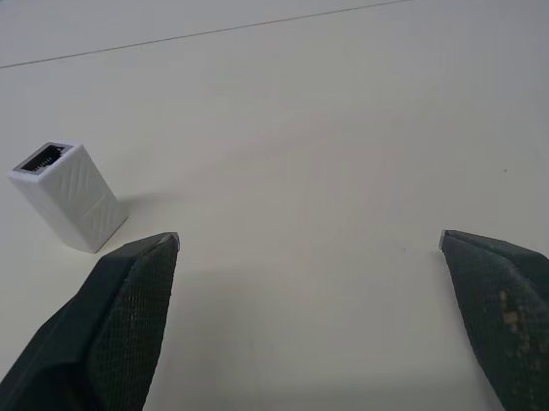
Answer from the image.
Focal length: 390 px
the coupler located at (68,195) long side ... 0.04 m
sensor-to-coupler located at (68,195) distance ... 0.12 m
